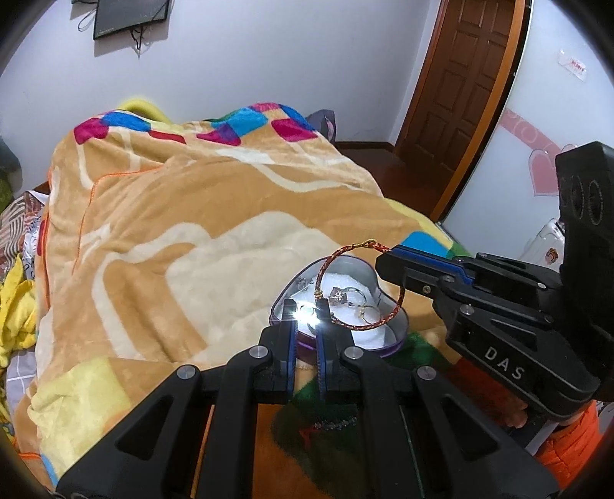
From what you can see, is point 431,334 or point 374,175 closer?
point 431,334

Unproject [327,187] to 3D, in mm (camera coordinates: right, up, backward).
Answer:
(28, 83, -323)

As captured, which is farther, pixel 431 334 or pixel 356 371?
pixel 431 334

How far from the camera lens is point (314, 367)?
159 millimetres

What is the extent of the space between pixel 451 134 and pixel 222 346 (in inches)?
76.39

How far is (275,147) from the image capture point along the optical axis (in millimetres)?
571

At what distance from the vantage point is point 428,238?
0.939 feet

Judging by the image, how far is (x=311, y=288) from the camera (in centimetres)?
18.7

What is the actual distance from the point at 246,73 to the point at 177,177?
3.914 feet

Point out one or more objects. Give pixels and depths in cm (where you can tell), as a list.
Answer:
- beaded chain (334,424)
- heart-shaped purple-rimmed tin (399,326): 15.4 cm
- bracelet (326,269)

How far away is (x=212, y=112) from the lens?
1111 mm

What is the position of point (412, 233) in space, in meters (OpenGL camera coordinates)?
(0.135, 0.018, -0.284)

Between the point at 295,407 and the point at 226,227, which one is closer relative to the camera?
the point at 295,407

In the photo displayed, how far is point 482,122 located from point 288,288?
3.701 ft

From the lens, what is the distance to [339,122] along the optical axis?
5.258 ft

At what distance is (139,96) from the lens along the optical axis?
31.40 inches

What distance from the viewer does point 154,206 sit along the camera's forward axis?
22.4cm

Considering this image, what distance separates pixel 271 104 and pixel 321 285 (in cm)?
65.5
